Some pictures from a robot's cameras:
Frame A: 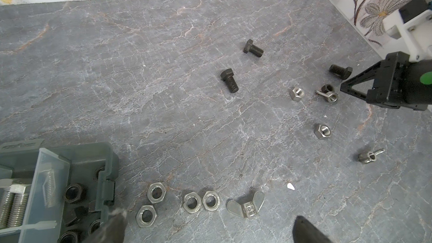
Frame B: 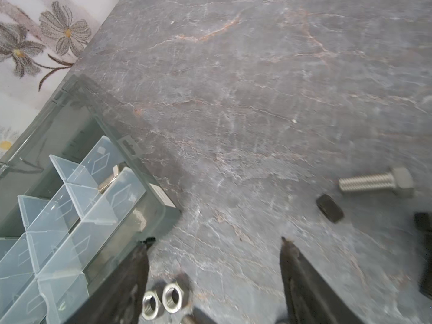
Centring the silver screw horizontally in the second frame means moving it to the left.
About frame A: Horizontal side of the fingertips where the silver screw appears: left
